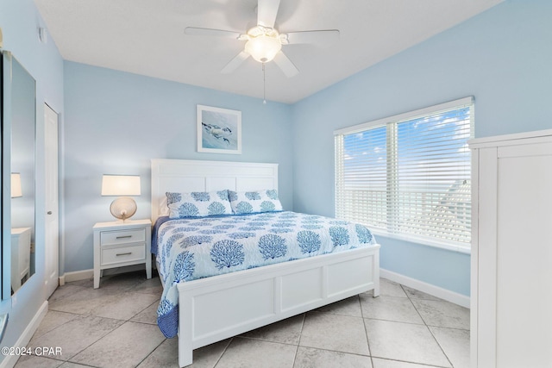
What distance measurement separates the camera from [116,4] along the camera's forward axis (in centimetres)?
212

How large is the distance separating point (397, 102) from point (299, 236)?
6.63ft

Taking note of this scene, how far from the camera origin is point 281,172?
4691 mm

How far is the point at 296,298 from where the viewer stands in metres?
2.12

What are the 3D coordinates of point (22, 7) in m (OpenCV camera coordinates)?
(-1.85, -1.29, 1.85)

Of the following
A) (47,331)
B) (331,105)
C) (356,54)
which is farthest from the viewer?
(331,105)

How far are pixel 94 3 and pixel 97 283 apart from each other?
2.78 metres

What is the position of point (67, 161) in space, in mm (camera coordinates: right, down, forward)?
(-2534, -273, 3072)

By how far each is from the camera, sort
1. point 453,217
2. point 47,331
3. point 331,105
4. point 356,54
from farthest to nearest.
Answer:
point 331,105 → point 356,54 → point 453,217 → point 47,331

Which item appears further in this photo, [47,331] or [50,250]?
[50,250]

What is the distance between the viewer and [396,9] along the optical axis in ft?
7.18

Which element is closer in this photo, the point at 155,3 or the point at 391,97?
the point at 155,3

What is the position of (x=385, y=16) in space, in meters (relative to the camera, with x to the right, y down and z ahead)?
(0.98, -1.51, 2.28)

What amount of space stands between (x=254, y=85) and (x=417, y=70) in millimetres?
2200

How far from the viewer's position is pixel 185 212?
10.3 feet

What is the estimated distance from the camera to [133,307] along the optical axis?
2428mm

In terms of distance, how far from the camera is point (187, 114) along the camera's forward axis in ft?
12.5

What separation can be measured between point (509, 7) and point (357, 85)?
5.20ft

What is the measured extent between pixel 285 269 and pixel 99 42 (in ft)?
9.87

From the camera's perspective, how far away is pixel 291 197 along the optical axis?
189 inches

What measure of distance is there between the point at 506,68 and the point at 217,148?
3.47m

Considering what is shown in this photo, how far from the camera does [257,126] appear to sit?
4.43m

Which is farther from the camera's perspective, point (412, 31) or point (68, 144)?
point (68, 144)
